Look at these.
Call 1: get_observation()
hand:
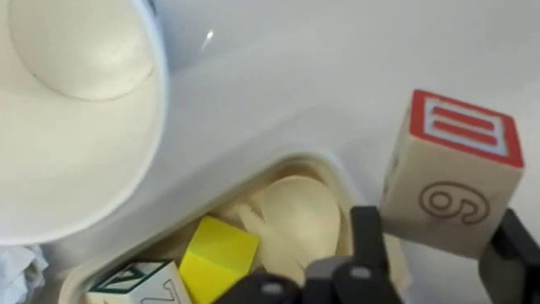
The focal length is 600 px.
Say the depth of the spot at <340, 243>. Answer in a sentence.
Its depth is about 291 mm.
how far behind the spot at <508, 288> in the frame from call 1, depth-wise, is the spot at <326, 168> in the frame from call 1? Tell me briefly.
Looks like 148 mm.
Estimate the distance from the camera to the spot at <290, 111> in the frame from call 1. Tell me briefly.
Close to 280 mm.
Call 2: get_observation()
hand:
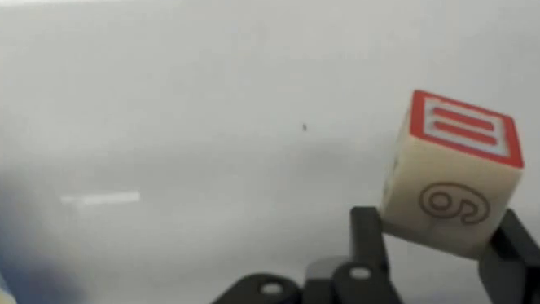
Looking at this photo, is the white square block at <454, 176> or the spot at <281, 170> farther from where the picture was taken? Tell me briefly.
The spot at <281, 170>, I'd say.
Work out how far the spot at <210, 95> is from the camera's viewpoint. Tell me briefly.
Roughly 220 mm from the viewpoint.
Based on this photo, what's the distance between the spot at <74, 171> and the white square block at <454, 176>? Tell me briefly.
Roughly 149 mm.
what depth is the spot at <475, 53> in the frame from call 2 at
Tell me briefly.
Around 212 mm.
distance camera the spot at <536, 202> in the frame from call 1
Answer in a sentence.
I'd estimate 300 mm.
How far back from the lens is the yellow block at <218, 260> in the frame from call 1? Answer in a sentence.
It's roughly 275 mm from the lens.
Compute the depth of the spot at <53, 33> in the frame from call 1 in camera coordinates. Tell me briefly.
256 mm.
